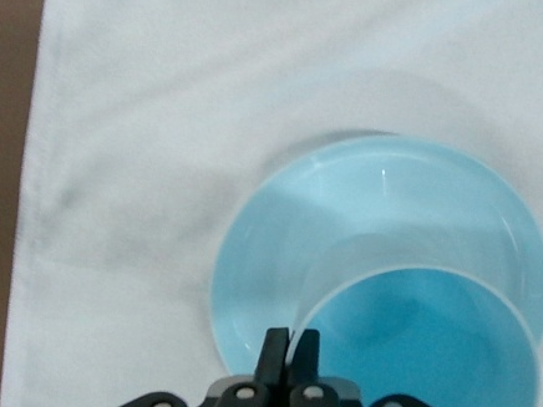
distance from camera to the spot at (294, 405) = 11.4 centimetres
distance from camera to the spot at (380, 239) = 25.6 centimetres
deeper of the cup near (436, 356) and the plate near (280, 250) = the plate
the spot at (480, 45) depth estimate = 23.4 centimetres
